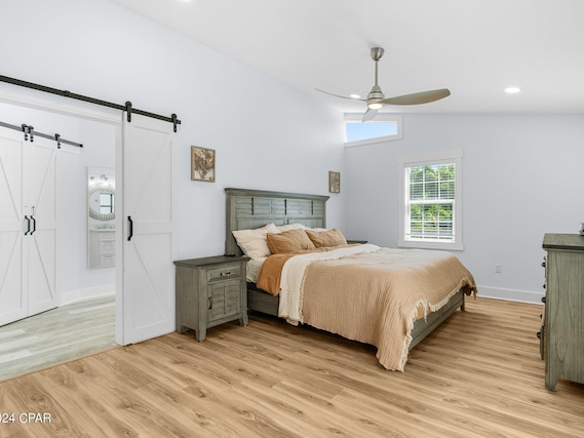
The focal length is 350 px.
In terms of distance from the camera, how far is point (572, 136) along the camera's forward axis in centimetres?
441

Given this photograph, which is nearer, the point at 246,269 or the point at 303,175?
the point at 246,269

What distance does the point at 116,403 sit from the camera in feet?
7.48

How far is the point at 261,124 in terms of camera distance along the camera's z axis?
4.79m

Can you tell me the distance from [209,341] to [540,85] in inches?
164

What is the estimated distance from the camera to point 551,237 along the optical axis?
296cm

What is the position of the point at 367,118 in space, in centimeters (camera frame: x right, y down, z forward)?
(83, -110, 386)

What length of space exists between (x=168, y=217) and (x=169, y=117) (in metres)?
1.02

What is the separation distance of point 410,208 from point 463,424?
417 cm

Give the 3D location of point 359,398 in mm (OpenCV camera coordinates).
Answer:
(441, 1167, 2289)

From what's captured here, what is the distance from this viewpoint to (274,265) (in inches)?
149

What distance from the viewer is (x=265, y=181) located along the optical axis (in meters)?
4.85

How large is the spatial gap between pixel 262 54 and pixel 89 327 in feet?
11.6

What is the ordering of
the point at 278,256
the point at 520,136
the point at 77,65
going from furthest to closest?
the point at 520,136 → the point at 278,256 → the point at 77,65

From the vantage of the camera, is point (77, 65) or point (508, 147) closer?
point (77, 65)

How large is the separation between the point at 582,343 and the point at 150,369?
303 centimetres

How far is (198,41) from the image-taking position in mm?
3891

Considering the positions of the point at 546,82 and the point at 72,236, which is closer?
the point at 546,82

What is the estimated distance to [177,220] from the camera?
3.75 meters

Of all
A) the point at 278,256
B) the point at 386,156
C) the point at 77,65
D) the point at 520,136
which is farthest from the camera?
the point at 386,156

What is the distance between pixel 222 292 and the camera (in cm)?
360

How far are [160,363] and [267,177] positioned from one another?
274cm

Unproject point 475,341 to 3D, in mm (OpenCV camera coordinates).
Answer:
(1734, 1152, 3279)
